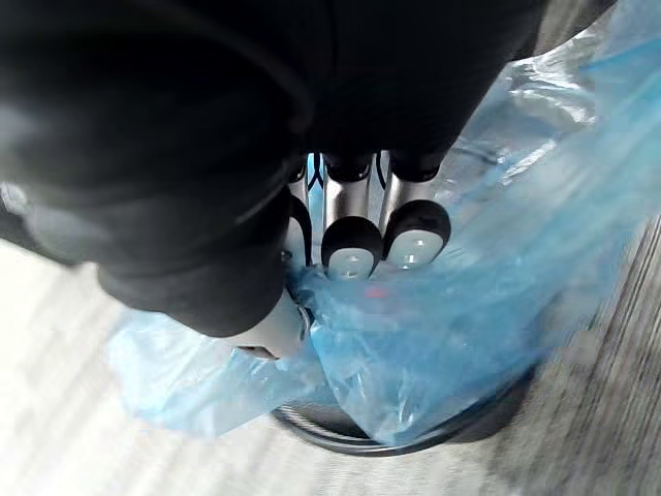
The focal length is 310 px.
Prompt: Checking: how far is the small dark bin @ (x=413, y=440) from my camera right now?
Response: About 0.150 m.

Prompt: I'd like the distance from the camera to point (x=370, y=274).
Response: About 0.114 m.

Prompt: How far does the camera sit from point (x=253, y=275)?
Response: About 0.071 m.

Prompt: So which is further, point (x=414, y=216) or point (x=156, y=133)?
Response: Point (x=414, y=216).

Prompt: From point (x=190, y=300), how far is the small dark bin @ (x=413, y=440)?
Response: About 0.135 m.

